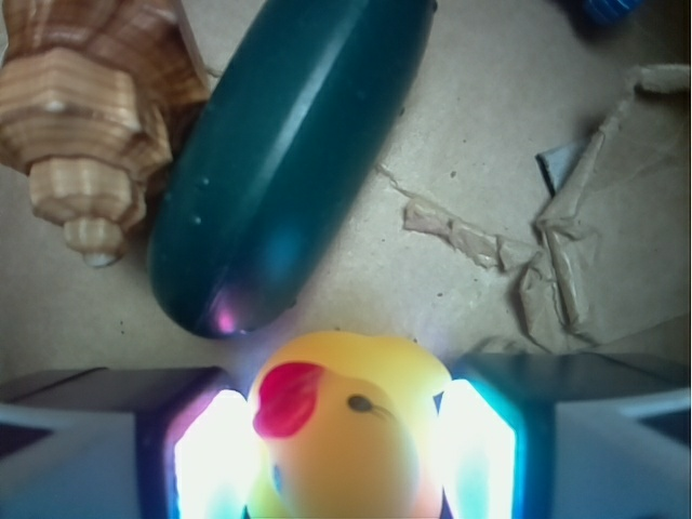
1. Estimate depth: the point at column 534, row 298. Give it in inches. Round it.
The point at column 534, row 298 appears at a camera distance of 3 inches.
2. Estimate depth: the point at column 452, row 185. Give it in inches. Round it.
The point at column 452, row 185 appears at a camera distance of 3 inches.
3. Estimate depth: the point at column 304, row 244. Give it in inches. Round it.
The point at column 304, row 244 appears at a camera distance of 2 inches.
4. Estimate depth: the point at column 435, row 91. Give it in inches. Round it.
The point at column 435, row 91 appears at a camera distance of 3 inches.
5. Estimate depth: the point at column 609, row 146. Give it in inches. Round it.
The point at column 609, row 146 appears at a camera distance of 3 inches.
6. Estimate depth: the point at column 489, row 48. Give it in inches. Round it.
The point at column 489, row 48 appears at a camera distance of 3 inches.
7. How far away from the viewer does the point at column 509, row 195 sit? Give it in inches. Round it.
From the viewpoint of this photo, the point at column 509, row 195 is 3 inches away.
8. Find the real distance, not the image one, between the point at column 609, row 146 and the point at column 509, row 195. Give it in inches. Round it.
The direct distance between the point at column 609, row 146 and the point at column 509, row 195 works out to 1 inch.
